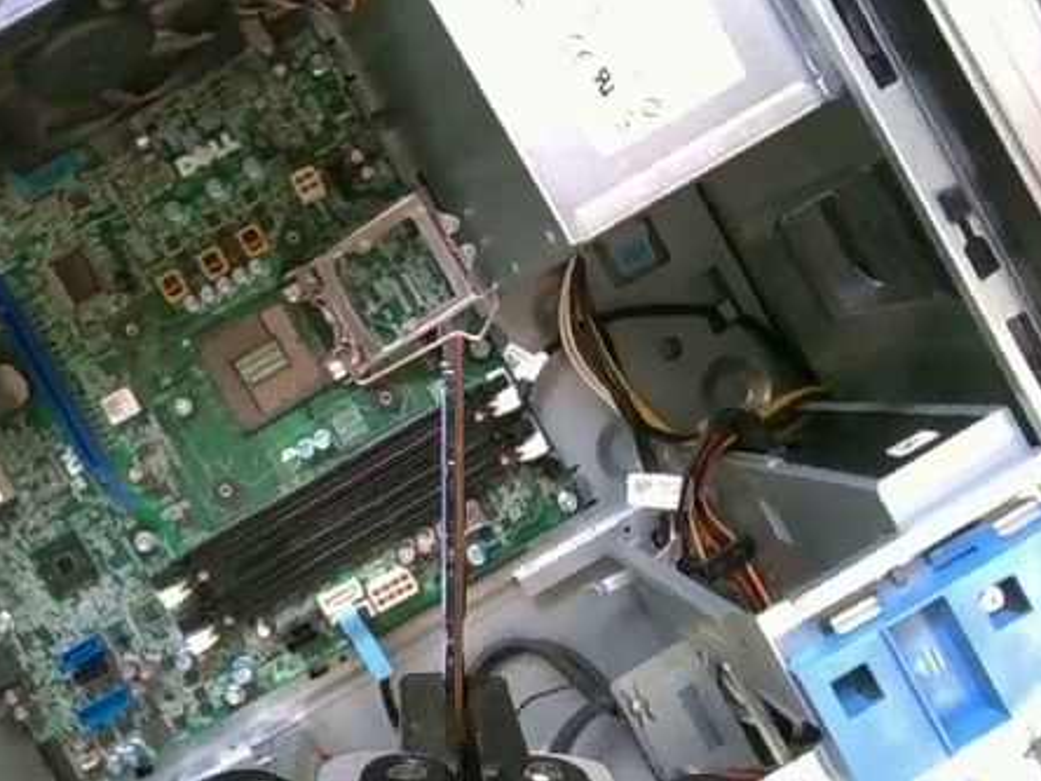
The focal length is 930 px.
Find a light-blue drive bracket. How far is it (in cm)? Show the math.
Pixel: (941, 643)
Opposite edges: (912, 565), (1005, 722)
Apparent size = √((1005 − 912)² + (722 − 565)²) = 182 px
True size ≈ 4.4 cm
Depth = focal length × true size / apparent size = 930 × 4.4 / 182 = 22.5 cm
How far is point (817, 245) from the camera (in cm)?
23.9
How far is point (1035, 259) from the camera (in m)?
0.224
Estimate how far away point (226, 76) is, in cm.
37.3
